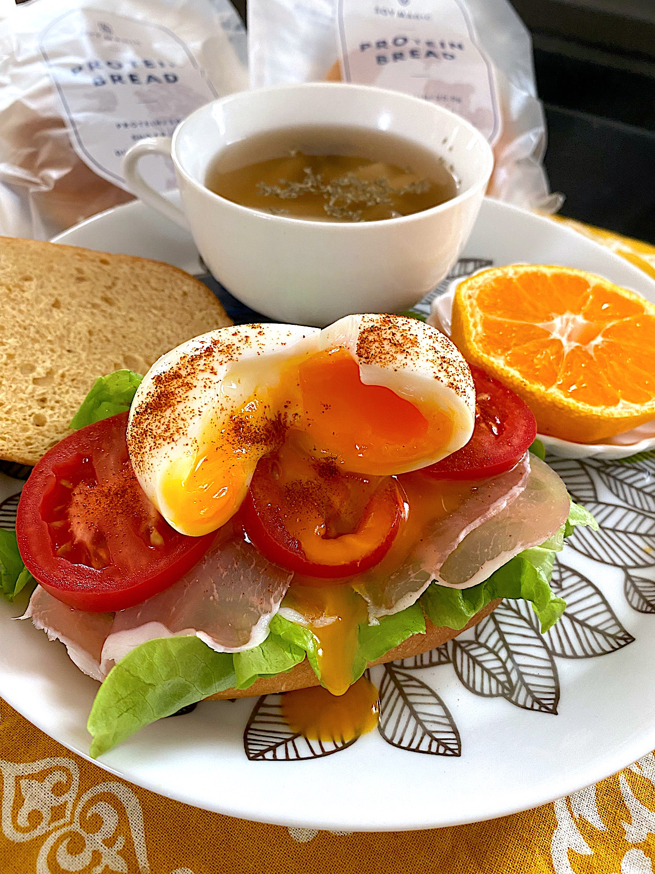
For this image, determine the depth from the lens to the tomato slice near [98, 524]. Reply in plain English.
Relative to the camera, the tomato slice near [98, 524] sits at a depth of 234 millimetres.
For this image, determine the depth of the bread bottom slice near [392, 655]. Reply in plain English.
Relative to the camera, the bread bottom slice near [392, 655] sits at a depth of 250 millimetres.
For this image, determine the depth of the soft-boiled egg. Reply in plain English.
Relative to the camera, the soft-boiled egg sits at a depth of 241 millimetres.
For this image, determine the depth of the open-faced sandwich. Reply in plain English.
Relative to the camera, the open-faced sandwich sits at a depth of 236 millimetres.
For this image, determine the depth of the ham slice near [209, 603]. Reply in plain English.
Relative to the camera, the ham slice near [209, 603] sits at a depth of 228 millimetres.
